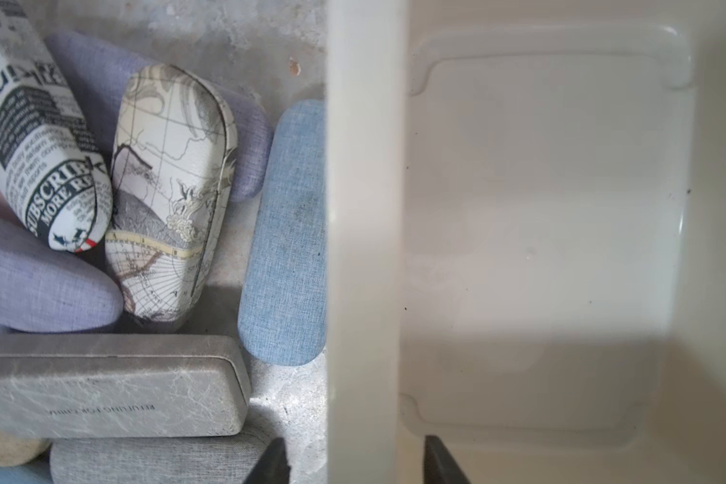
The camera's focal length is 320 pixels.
Question: What's the lateral misalignment of the marbled grey case at x=47, y=384 relative to the jaws? Measure in cm. No need to be exact. Answer in JSON. Positive means left.
Answer: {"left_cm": 19}

